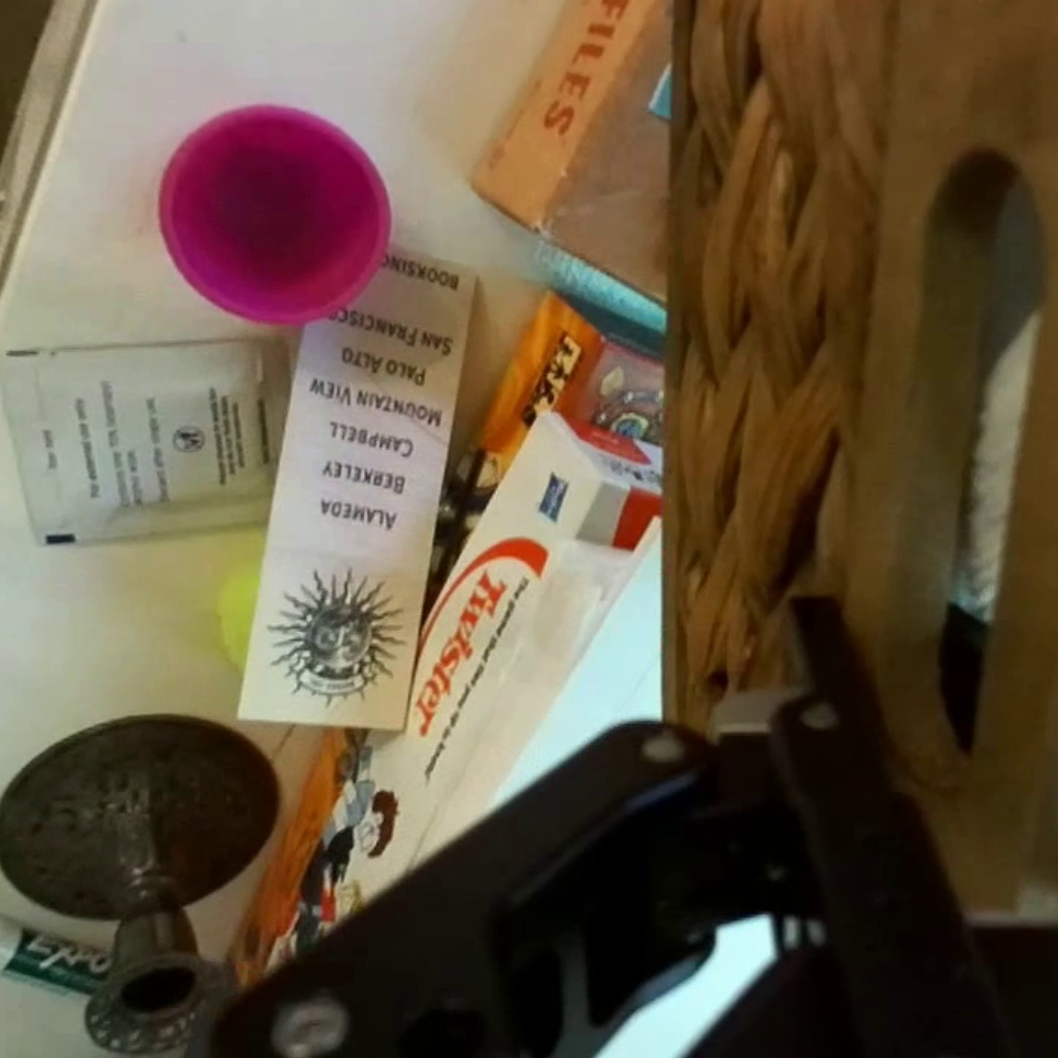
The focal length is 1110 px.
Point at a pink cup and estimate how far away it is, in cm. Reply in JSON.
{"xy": [277, 213], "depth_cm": 32.7}
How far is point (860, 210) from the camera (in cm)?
13.6
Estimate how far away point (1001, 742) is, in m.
0.11
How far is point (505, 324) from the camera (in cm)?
37.7
